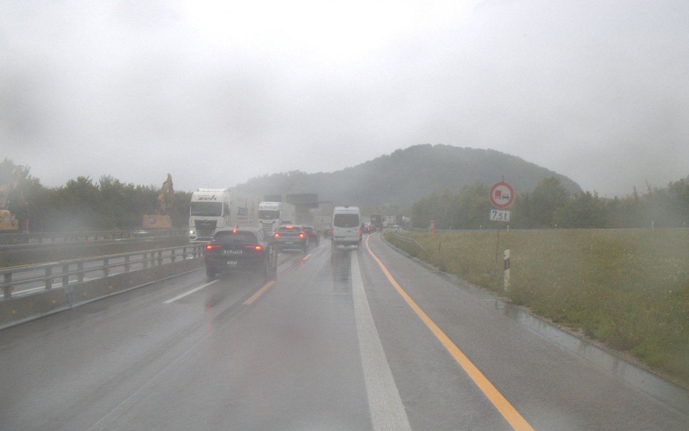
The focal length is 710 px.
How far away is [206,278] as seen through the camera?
19.1m

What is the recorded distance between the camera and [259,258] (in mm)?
19292

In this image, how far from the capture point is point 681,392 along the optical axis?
705 cm

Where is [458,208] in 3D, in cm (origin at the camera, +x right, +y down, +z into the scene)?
(332, -20, 2064)

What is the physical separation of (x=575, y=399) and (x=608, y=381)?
100cm

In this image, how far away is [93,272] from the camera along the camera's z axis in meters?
14.8

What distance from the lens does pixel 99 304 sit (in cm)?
1427

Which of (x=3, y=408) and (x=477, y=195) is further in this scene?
(x=477, y=195)

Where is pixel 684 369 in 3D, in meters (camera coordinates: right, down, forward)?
(3.86, 1.66, 8.01)

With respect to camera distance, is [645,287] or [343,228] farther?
[343,228]

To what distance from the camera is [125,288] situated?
16922 millimetres

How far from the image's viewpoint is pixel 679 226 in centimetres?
7475

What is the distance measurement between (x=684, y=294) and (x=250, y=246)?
36.0 feet

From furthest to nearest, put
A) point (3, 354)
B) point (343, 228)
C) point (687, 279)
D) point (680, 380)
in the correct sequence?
1. point (343, 228)
2. point (687, 279)
3. point (3, 354)
4. point (680, 380)

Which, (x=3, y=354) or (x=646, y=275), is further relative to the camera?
(x=646, y=275)

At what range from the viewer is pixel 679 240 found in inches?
1568

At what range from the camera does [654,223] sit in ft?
217

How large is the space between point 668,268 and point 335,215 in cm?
2358

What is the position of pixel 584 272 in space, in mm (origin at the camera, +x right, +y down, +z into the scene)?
(8337, 1874, 24568)

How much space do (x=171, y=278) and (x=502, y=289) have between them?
8.52 m

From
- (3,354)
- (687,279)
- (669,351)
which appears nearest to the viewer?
(669,351)

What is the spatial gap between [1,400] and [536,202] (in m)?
15.0

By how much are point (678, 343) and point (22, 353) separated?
9.29 m
